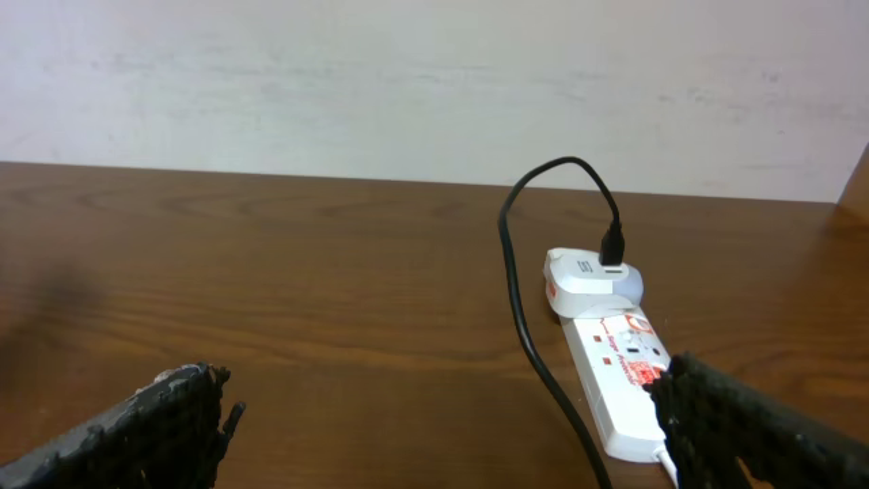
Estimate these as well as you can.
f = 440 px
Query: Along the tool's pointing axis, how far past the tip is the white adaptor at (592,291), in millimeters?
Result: 215 mm.
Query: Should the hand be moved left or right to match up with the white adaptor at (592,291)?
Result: Right.
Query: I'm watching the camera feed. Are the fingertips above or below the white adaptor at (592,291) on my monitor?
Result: Below.
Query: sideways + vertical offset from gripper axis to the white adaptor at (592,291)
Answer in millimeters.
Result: Right 121 mm, down 100 mm.
